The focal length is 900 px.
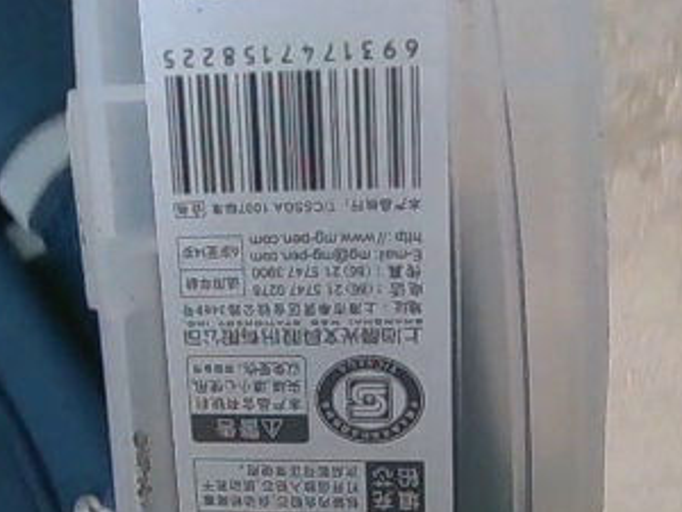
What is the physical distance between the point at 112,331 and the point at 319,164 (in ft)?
0.079

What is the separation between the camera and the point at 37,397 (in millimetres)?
204

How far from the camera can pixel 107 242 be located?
0.257ft

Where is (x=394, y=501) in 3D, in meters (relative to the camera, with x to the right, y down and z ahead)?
(0.005, 0.021, 0.074)

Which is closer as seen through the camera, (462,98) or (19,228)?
(462,98)

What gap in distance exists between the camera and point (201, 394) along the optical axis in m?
0.076

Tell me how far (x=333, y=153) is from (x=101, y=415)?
0.149 metres

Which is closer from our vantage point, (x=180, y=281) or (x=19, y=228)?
(x=180, y=281)

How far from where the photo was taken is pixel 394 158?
0.072 m

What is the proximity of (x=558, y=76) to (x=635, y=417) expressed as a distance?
13.7cm

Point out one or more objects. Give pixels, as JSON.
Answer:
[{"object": "clear plastic box", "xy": [326, 233]}]

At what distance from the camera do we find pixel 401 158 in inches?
2.84

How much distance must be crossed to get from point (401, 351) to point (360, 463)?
0.033ft

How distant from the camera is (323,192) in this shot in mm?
73

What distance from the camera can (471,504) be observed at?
0.248 ft

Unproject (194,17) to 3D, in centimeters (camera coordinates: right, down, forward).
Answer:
(-1.2, -1.9, 7.3)

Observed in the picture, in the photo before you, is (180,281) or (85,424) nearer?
(180,281)

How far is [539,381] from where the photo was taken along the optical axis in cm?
7.7
